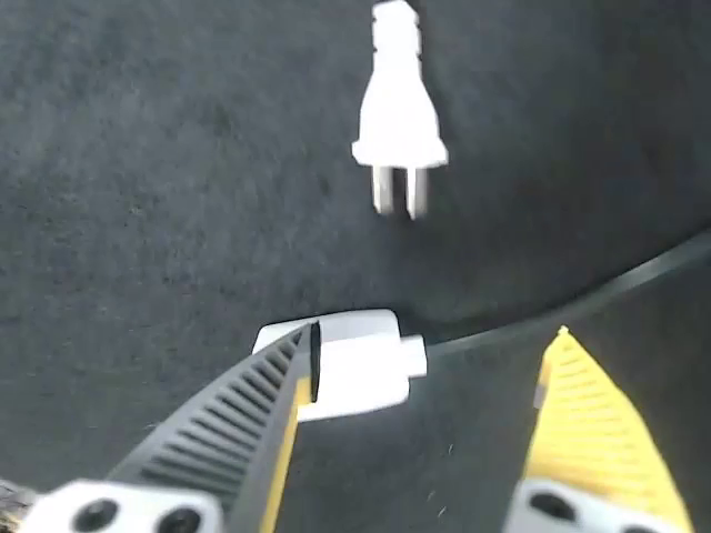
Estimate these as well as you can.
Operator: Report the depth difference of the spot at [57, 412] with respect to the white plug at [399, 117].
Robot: 6.5 centimetres
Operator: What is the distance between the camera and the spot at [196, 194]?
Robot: 15.3 centimetres
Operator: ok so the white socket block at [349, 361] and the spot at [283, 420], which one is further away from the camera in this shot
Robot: the white socket block at [349, 361]
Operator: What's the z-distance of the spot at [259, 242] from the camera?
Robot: 16.0 centimetres
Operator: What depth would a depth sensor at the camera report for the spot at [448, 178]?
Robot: 14.9 centimetres
